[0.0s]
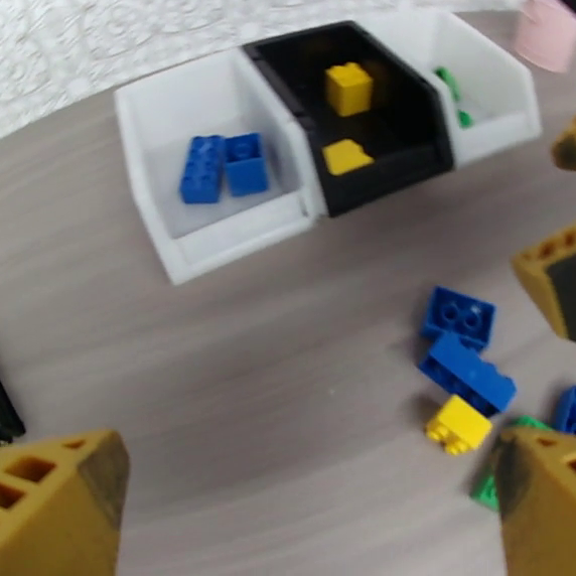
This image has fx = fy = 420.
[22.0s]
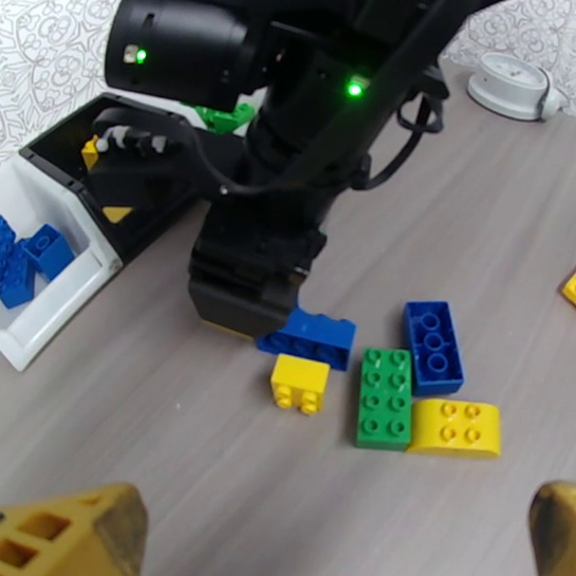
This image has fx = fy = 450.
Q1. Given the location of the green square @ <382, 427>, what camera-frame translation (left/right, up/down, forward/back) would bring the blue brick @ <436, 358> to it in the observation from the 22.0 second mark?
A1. 38 millimetres to the left, 38 millimetres down, 28 millimetres back

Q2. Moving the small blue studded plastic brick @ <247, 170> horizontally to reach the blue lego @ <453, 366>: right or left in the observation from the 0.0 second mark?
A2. Right

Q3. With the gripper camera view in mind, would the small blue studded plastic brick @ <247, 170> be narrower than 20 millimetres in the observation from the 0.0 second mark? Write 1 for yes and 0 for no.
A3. 0

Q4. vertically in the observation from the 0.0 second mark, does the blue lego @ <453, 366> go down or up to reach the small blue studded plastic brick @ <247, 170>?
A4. Up

